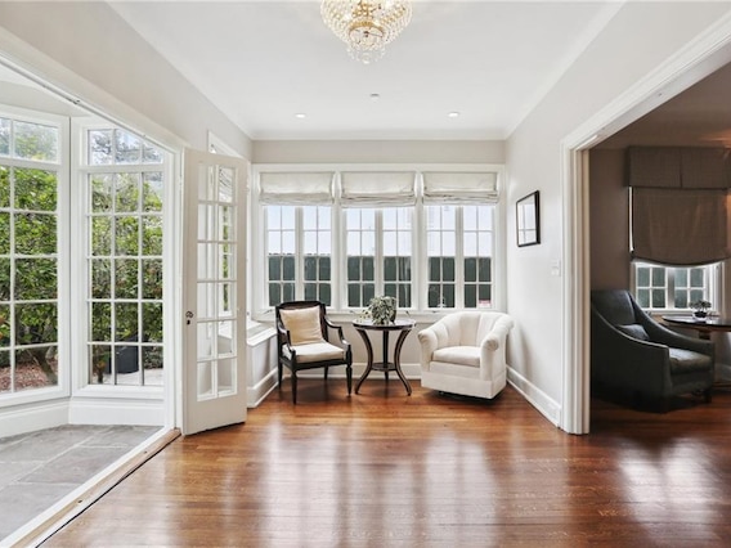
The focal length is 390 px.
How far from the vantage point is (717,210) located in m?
4.22

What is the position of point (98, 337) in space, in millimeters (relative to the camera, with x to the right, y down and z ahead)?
(-2231, 534, 3389)

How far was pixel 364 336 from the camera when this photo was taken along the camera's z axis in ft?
13.8

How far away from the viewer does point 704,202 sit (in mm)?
4219

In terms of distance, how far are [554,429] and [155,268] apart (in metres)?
3.50

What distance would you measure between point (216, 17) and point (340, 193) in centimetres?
232

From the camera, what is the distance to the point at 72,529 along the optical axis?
1.98 m

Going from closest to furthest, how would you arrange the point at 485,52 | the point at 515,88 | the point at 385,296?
the point at 485,52, the point at 515,88, the point at 385,296

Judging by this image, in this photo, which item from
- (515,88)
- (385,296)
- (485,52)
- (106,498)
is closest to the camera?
(106,498)

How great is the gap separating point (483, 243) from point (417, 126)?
5.09ft

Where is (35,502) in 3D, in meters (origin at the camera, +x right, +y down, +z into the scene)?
(-1.81, 1.26, 2.24)

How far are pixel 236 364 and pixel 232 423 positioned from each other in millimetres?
474

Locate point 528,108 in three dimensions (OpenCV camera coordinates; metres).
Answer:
(1.57, -1.59, 3.69)

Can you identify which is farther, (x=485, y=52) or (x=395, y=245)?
(x=395, y=245)

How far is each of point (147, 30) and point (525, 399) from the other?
422cm

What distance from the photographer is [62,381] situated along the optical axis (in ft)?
11.0

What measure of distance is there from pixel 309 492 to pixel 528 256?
9.36 feet

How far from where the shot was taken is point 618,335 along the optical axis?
11.8 feet

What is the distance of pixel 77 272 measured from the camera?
10.9ft

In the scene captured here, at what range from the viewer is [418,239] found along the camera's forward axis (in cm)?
464

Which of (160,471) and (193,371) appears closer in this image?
(160,471)

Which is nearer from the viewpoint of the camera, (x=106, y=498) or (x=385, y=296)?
(x=106, y=498)

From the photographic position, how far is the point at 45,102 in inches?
127
